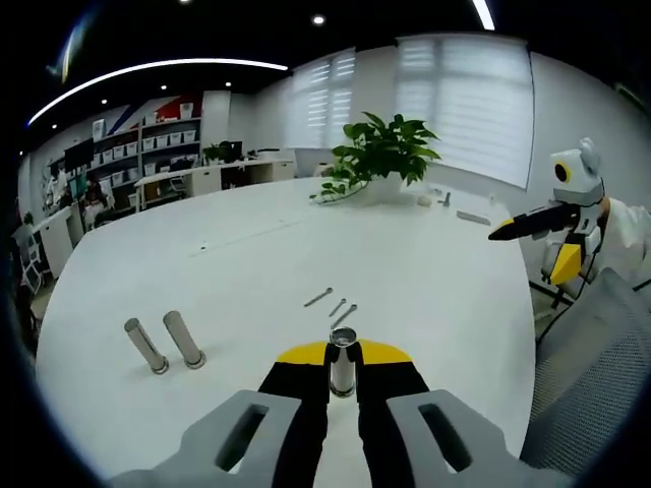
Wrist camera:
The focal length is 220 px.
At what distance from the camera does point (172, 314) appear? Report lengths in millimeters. 143 mm from the camera.
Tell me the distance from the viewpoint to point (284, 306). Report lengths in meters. Roughly 0.266 m from the viewpoint.
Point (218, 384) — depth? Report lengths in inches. Around 5.9 in.
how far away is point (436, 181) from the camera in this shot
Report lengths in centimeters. About 210.0 cm.
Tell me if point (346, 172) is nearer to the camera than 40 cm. Nope
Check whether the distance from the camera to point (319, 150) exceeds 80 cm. Yep
